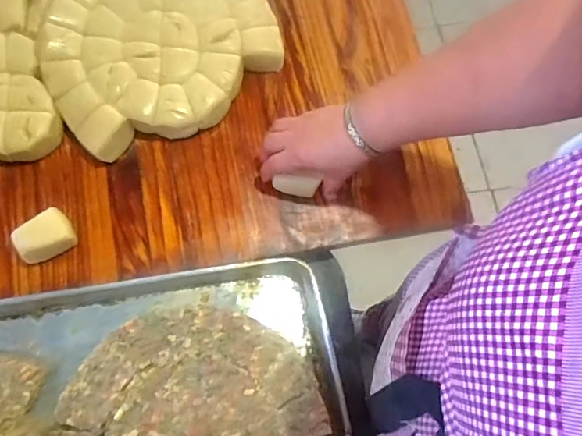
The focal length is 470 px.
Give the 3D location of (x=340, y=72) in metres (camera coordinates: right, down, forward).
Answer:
(0.068, -0.204, 0.654)

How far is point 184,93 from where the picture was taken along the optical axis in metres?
0.581

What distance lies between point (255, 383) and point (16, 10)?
0.567 metres

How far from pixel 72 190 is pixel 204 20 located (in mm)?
281

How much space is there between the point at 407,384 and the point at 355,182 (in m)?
0.301

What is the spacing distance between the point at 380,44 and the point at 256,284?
0.387 metres

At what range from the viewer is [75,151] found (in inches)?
23.02

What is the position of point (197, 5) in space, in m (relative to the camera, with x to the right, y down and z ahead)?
(-0.126, -0.284, 0.610)

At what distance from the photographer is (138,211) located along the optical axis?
0.574 m

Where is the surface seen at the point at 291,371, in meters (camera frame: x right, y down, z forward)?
(-0.001, 0.172, 0.525)

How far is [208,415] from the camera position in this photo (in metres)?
0.507

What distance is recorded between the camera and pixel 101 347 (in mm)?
510

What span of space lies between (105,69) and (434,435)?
534 millimetres

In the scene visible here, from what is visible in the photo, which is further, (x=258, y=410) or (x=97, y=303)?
(x=97, y=303)

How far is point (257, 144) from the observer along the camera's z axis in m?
0.621

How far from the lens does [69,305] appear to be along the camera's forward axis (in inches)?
21.85

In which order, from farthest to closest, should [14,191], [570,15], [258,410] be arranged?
[14,191]
[258,410]
[570,15]

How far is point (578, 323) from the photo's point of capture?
19.4 cm

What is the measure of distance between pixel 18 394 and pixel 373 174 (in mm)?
492

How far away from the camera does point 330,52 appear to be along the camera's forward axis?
0.666 m

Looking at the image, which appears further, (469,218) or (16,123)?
(469,218)

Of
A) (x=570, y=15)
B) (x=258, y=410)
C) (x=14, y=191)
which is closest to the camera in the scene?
(x=570, y=15)
